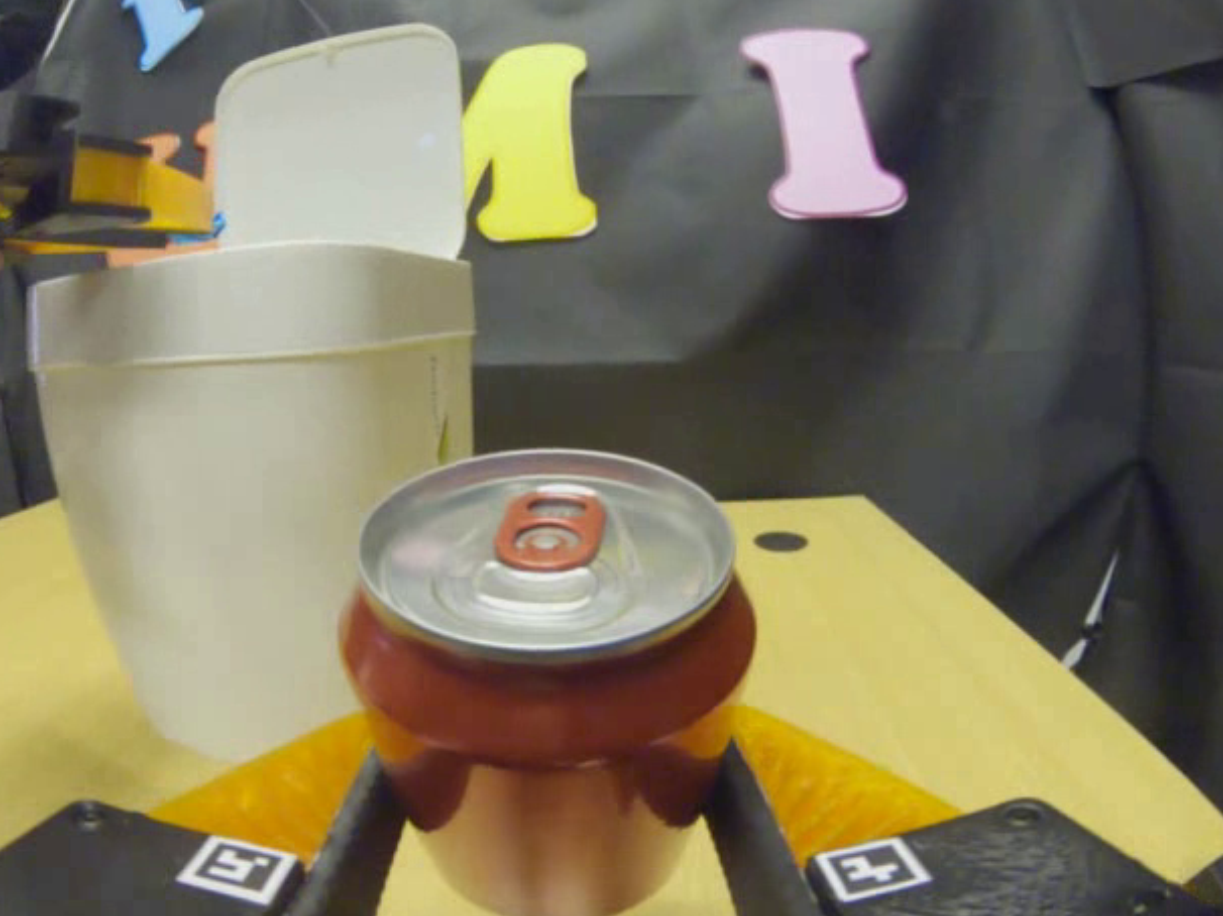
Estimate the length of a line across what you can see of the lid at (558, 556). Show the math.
Real size ≈ 5.5 cm
Edges: (360, 556), (731, 556)
Size in pixels = 731 − 360 = 371 px
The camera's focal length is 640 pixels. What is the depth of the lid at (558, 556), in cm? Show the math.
Distance = focal length × real size / size in pixels = 640 × 5.5 / 371 = 9.5 cm
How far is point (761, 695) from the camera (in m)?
0.347
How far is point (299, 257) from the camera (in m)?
0.212
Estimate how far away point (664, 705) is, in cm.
7.7
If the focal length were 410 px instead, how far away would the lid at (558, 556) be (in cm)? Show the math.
Distance = focal length × real size / size in pixels = 410 × 5.5 / 371 = 6.1 cm
